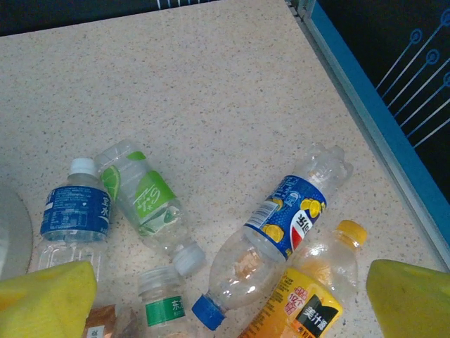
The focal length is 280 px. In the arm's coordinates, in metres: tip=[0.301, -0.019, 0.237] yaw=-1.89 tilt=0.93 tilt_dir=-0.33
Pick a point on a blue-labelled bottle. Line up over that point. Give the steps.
Blue-labelled bottle: at (247, 267)
Spot straight below the gripper: (225, 297)
Error right in the picture ≈ 0.022 m
Error up in the picture ≈ 0.027 m
Picture right, in the arm's axes = (cos(yaw), sin(yaw)) = (cos(-1.89), sin(-1.89)) = (-0.314, -0.949)
Picture up, in the arm's axes = (-sin(yaw), cos(yaw)) = (0.949, -0.314)
Move = error right * picture right + error up * picture up = 0.022 * (-0.314, -0.949) + 0.027 * (0.949, -0.314) = (0.019, -0.029) m
Goal = tip + move = (0.301, -0.019) + (0.019, -0.029) = (0.320, -0.048) m
Distance to move = sqrt(0.019^2 + (-0.029)^2) = 0.035 m
Lined up before the move (within 0.02 m)? 0.035 >= 0.02, so no
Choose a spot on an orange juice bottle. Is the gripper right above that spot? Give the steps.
Orange juice bottle: at (311, 292)
Spot straight below the gripper: (225, 297)
Error right in the picture ≈ 0.077 m
Error up in the picture ≈ 0.004 m
Picture right, in the arm's axes = (cos(yaw), sin(yaw)) = (cos(-1.89), sin(-1.89)) = (-0.314, -0.949)
Picture up, in the arm's axes = (-sin(yaw), cos(yaw)) = (0.949, -0.314)
Move = error right * picture right + error up * picture up = 0.077 * (-0.314, -0.949) + 0.004 * (0.949, -0.314) = (-0.020, -0.074) m
Goal = tip + move = (0.301, -0.019) + (-0.020, -0.074) = (0.281, -0.093) m
Distance to move = sqrt((-0.020)^2 + (-0.074)^2) = 0.077 m
Lined up (within 0.02 m)? 0.077 >= 0.02, so no
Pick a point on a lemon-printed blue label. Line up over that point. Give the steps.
Lemon-printed blue label: at (290, 211)
Spot straight below the gripper: (225, 297)
Error right in the picture ≈ 0.064 m
Error up in the picture ≈ 0.079 m
Picture right, in the arm's axes = (cos(yaw), sin(yaw)) = (cos(-1.89), sin(-1.89)) = (-0.314, -0.949)
Picture up, in the arm's axes = (-sin(yaw), cos(yaw)) = (0.949, -0.314)
Move = error right * picture right + error up * picture up = 0.064 * (-0.314, -0.949) + 0.079 * (0.949, -0.314) = (0.055, -0.086) m
Goal = tip + move = (0.301, -0.019) + (0.055, -0.086) = (0.356, -0.105) m
Distance to move = sqrt(0.055^2 + (-0.086)^2) = 0.102 m
Lined up before the move (within 0.02 m)? 0.102 >= 0.02, so no
